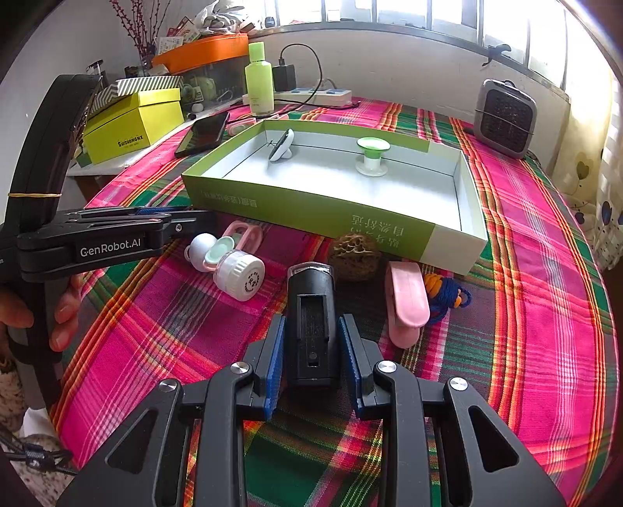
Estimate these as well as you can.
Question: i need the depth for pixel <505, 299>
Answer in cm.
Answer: Approximately 12.5 centimetres

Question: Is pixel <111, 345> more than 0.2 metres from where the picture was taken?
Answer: No

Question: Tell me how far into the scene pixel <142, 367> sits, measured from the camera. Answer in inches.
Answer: Approximately 4.4 inches

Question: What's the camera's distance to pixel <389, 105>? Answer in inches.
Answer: Approximately 16.9 inches

